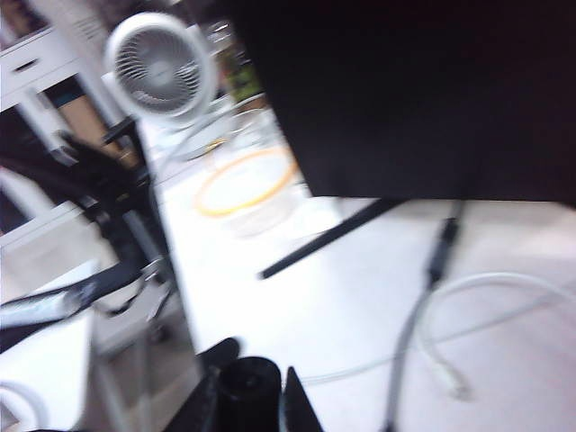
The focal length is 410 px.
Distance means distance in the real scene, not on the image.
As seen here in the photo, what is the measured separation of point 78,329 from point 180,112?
25.53 inches

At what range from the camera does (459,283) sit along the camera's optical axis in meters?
0.413

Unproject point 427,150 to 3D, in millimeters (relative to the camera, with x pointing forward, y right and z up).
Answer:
(418, 137, 65)

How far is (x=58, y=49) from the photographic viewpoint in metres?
2.549

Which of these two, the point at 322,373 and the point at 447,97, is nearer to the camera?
the point at 447,97

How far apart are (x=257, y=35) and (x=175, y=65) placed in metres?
0.537

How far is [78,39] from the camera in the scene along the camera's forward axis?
251.3 centimetres

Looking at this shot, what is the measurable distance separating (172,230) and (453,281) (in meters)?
0.486

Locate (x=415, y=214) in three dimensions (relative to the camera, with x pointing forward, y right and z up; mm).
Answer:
(519, 155, 0)

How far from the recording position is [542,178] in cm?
38.3

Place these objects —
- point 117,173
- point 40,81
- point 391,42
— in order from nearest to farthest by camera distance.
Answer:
point 391,42 < point 117,173 < point 40,81

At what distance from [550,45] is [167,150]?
2.695ft

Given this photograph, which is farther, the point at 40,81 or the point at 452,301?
the point at 40,81

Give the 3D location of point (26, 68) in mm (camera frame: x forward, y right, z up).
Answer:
(2525, -1643, 899)

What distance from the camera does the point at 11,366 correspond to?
105.5cm

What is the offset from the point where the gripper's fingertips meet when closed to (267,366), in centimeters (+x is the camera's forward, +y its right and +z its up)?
(0.3, 0.3, 0.1)

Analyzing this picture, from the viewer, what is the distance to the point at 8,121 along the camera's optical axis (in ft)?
8.556

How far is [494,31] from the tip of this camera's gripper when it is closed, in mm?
319

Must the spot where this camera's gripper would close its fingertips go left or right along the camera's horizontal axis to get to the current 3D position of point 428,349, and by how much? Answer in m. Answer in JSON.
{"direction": "right", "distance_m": 0.131}

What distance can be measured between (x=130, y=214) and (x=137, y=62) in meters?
0.538

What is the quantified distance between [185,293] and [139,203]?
80.5 cm

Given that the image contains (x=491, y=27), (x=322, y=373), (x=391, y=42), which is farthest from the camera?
(x=322, y=373)

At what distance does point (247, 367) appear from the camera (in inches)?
3.76

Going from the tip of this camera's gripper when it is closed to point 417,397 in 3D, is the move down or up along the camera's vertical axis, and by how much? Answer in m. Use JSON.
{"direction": "down", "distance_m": 0.115}

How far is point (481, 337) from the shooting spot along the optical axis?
1.187 ft

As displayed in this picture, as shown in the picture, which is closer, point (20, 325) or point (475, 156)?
point (475, 156)

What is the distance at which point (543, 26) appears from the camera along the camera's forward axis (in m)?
0.292
